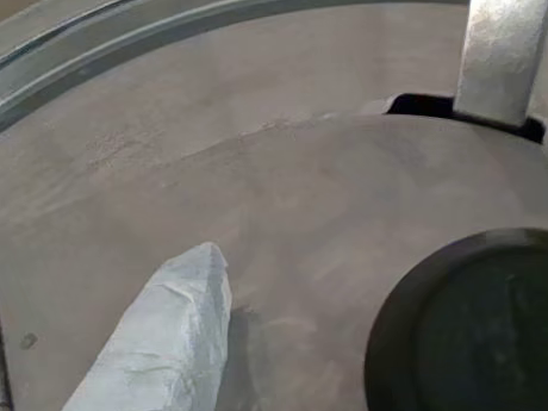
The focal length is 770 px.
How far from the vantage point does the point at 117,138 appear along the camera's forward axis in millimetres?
169

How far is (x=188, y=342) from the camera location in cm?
10.7

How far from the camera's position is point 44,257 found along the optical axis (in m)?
0.158

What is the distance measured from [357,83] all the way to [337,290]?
0.047 metres

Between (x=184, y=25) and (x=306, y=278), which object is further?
(x=184, y=25)

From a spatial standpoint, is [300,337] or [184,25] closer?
[300,337]

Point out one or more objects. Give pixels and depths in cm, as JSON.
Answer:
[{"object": "black knob", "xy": [528, 371], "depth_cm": 9.6}, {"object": "lid", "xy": [344, 174], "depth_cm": 15.2}]

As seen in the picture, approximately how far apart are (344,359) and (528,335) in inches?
1.61

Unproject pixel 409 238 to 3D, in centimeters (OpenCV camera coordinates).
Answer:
(2.5, 0.6, 14.1)

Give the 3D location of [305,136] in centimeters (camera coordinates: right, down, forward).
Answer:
(0.7, -1.4, 15.9)

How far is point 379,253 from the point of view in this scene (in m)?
0.141

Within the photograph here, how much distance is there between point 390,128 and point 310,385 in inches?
2.16

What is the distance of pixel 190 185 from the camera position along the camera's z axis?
0.523 feet

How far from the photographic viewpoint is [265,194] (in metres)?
0.154

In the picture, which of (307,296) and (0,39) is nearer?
(307,296)

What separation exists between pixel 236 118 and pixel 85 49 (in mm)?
38

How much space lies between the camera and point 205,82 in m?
0.171

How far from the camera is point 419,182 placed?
0.147 meters
